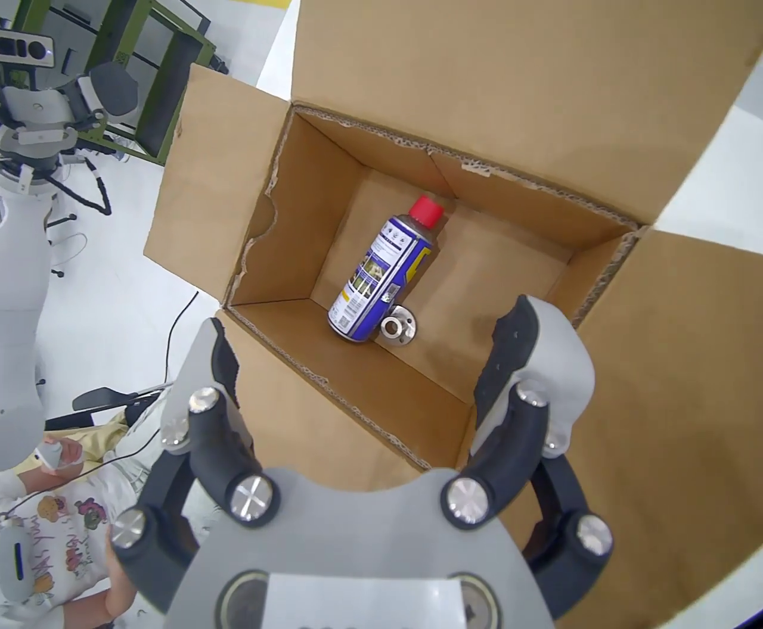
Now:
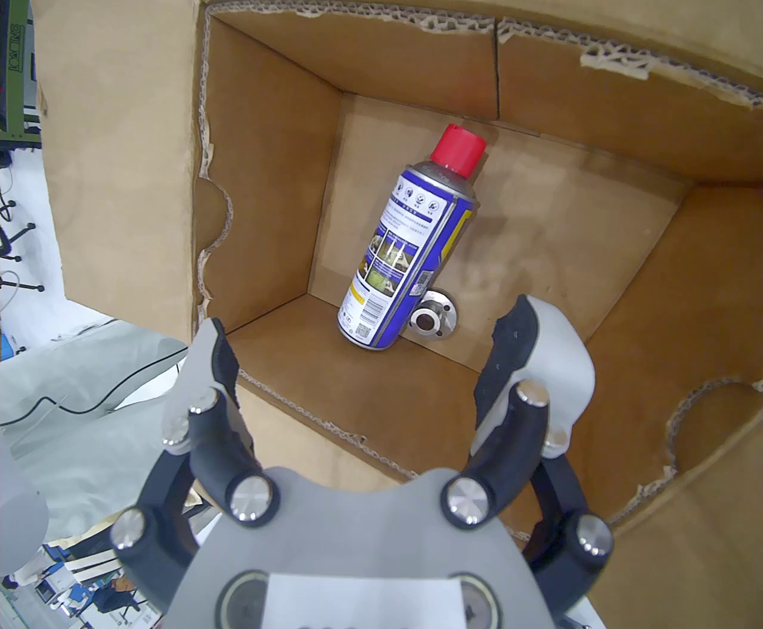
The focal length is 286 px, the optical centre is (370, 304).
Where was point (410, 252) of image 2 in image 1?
[384, 268]
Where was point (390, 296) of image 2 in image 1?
[367, 298]
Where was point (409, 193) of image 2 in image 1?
[389, 230]
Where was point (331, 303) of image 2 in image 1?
[324, 307]
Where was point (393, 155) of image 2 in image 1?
[386, 208]
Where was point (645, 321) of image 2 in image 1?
hidden
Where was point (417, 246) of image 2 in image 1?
[390, 265]
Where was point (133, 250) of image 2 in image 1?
[206, 229]
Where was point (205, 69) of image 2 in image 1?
[285, 138]
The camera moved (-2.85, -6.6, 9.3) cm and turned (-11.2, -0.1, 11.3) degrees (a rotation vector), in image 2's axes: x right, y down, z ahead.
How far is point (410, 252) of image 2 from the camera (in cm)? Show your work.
Match in image 1: (384, 268)
Lens distortion: small
Corrected for the turn = (384, 268) rotated by (11.2, 0.1, -11.3) degrees = (372, 207)
Disparity in y = 207 − 252 = -45 px
Pixels from centre = 207 − 304 = -97 px
Depth = (focal length × move down − pixels from centre × move ahead) ÷ disparity = (286 × (-6.6) − (-97) × 9.3) ÷ (-45) = (-1887.6 − (-902.1)) ÷ (-45) = -985.5 ÷ (-45) = 21.9 cm
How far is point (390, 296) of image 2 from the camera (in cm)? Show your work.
Match in image 1: (367, 298)
Lens distortion: small
Corrected for the turn = (367, 298) rotated by (11.2, 0.1, -11.3) degrees = (361, 242)
Disparity in y = 242 − 296 = -54 px
Pixels from centre = 242 − 304 = -62 px
Depth = (focal length × move down − pixels from centre × move ahead) ÷ disparity = (286 × (-6.6) − (-62) × 9.3) ÷ (-54) = (-1887.6 − (-576.6)) ÷ (-54) = -1311 ÷ (-54) = 24.3 cm
